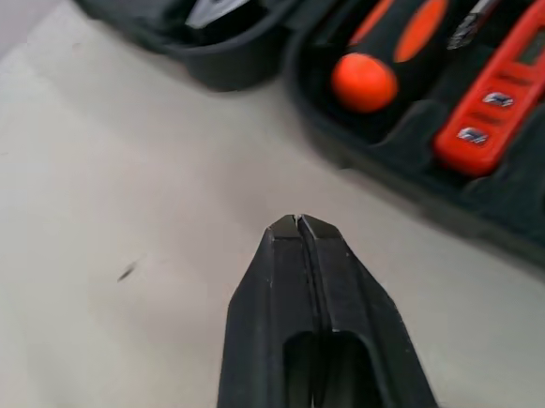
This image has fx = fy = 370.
**the camera and the spot at pixel (253, 113) less than 70 mm apart? Yes or no?**
No.

**the camera and the spot at pixel (117, 288) less than 170 mm apart? Yes or no?**
Yes.

**the camera and the spot at pixel (217, 219) less than 200 mm apart? Yes or no?**
Yes.

**the camera and the spot at pixel (522, 148) less than 190 mm apart? Yes or no?**
Yes.

